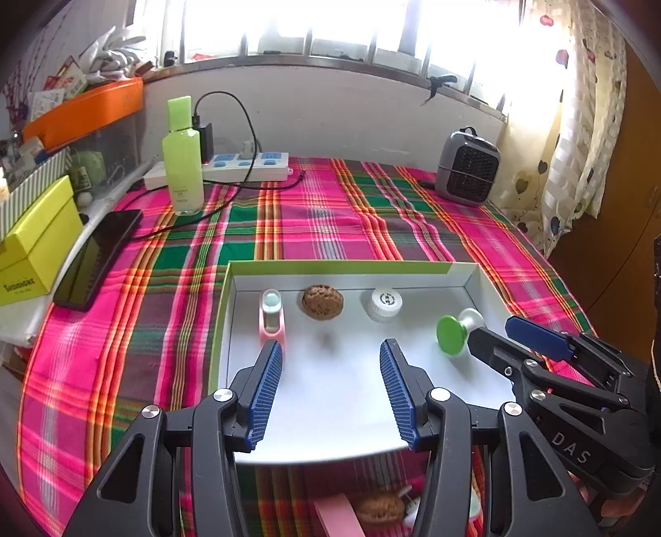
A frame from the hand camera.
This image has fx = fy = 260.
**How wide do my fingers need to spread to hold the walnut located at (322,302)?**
~1.3 inches

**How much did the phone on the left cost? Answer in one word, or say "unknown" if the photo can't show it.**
Unknown

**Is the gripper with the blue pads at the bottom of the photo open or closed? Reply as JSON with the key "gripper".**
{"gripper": "open"}

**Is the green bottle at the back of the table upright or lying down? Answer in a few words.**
Standing upright

